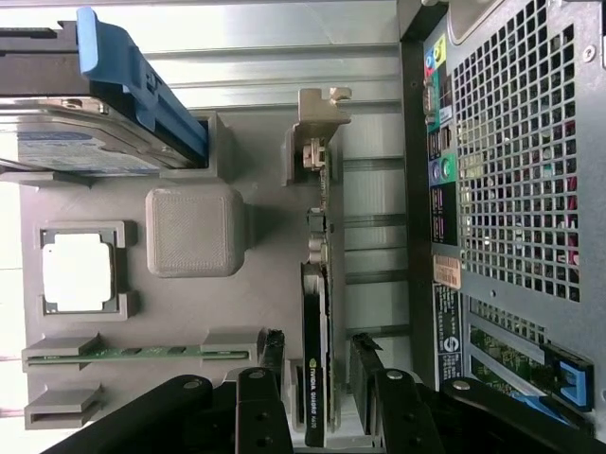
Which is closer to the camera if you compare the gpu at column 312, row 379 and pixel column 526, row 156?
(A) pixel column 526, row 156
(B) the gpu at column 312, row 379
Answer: (A)
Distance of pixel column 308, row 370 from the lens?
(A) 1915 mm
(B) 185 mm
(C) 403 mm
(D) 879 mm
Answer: (B)
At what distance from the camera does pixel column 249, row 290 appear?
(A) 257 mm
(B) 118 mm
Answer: (A)
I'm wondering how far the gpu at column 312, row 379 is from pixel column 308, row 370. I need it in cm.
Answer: 0.5 cm
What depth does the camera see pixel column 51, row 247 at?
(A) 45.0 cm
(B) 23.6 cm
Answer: (B)
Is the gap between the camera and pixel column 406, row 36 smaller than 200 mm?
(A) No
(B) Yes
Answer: (A)
